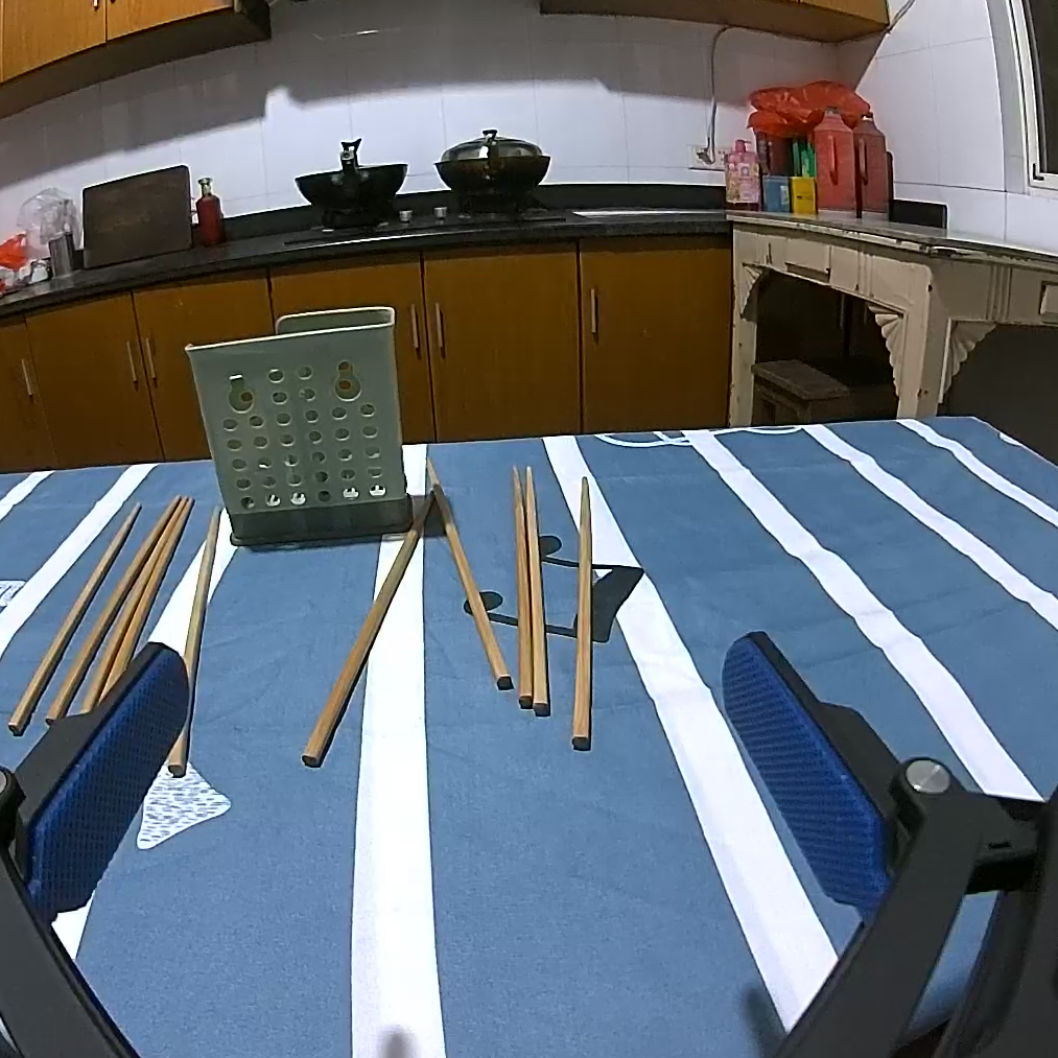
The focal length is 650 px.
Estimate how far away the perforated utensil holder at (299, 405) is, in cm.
42.3
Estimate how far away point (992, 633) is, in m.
0.260
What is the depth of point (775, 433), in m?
0.552
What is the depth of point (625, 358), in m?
1.577
